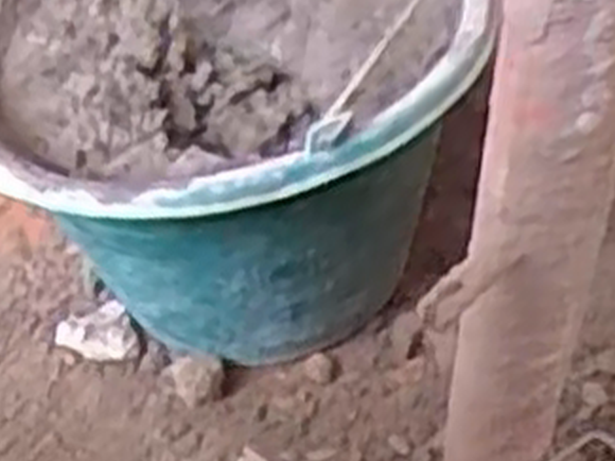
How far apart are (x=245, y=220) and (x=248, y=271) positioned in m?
0.037

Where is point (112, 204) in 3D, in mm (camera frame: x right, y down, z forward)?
(-85, -11, 579)

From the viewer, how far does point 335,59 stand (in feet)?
2.307

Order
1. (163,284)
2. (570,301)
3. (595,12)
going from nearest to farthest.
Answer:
(595,12), (570,301), (163,284)

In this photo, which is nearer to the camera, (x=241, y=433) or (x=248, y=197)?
(x=248, y=197)

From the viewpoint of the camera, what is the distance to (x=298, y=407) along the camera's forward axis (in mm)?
718

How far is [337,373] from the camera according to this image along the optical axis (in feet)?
2.381

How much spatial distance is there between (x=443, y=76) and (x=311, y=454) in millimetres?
213

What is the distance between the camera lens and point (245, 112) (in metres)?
0.692

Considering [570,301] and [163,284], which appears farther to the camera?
[163,284]

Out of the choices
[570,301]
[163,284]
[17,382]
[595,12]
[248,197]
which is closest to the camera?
[595,12]

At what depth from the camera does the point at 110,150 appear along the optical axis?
635mm

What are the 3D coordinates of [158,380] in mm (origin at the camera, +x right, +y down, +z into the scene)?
(-81, 82, 722)

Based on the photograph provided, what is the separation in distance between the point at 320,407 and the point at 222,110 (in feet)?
0.546

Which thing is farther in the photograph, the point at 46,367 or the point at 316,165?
the point at 46,367

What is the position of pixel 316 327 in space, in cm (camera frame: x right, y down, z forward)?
(0.5, 5.2, 71.3)

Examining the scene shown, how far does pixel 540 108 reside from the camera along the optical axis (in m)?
0.394

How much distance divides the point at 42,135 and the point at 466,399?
0.259m

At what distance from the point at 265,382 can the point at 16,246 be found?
0.629 ft

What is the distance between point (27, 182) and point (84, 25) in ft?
0.497

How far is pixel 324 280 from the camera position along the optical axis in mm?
677

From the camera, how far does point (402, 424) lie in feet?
2.298

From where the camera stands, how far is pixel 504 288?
464mm
